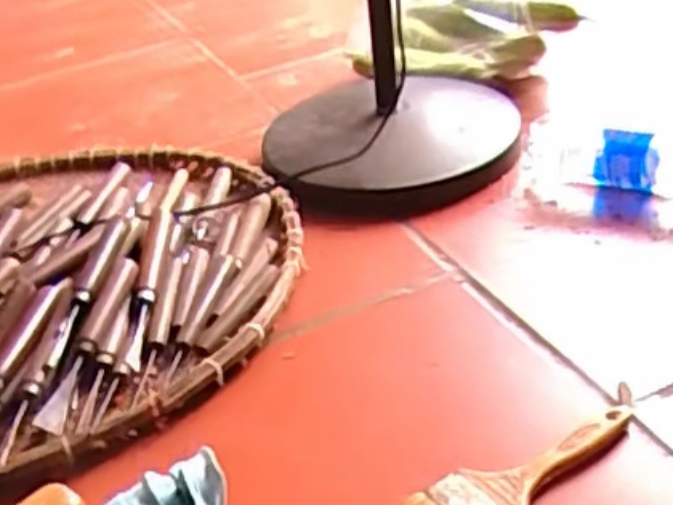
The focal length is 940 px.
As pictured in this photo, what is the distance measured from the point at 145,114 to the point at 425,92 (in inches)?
14.37

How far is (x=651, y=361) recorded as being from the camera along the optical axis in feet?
2.82

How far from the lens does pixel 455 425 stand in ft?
2.20

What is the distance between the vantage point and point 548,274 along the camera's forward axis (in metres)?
0.83

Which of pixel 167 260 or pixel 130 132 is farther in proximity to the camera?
pixel 130 132

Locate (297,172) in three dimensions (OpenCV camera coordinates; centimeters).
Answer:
(-3.8, -7.8, 92.9)

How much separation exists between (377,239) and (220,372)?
0.730ft

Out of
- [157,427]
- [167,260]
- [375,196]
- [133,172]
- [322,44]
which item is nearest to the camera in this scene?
[157,427]

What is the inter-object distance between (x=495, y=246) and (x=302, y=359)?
23.0 centimetres

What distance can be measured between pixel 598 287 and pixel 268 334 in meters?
0.30

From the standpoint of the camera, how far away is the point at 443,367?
2.331ft

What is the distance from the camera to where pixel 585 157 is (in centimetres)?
92.6

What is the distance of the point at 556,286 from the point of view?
83.4 centimetres

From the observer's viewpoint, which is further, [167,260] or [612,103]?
[612,103]

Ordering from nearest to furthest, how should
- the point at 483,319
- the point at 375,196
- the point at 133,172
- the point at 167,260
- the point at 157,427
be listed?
1. the point at 157,427
2. the point at 483,319
3. the point at 167,260
4. the point at 375,196
5. the point at 133,172

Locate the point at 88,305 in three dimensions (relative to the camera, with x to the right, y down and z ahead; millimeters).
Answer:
(-197, 43, 762)

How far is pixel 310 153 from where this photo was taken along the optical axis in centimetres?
94.1

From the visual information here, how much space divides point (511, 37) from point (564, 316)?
38.8 centimetres

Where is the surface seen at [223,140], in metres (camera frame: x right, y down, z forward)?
(-0.131, -0.130, 1.105)

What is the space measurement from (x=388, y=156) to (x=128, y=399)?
360 millimetres

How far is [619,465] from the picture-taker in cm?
59.6

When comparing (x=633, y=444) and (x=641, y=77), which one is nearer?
(x=633, y=444)

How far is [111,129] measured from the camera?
50.30 inches
